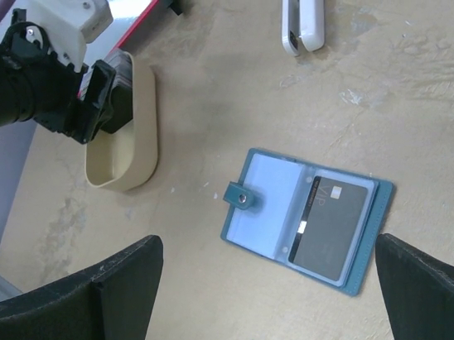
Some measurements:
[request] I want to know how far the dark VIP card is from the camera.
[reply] 12.8 in
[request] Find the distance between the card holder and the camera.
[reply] 13.3 in
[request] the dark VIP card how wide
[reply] 2.1 in
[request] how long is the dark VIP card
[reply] 3.4 in
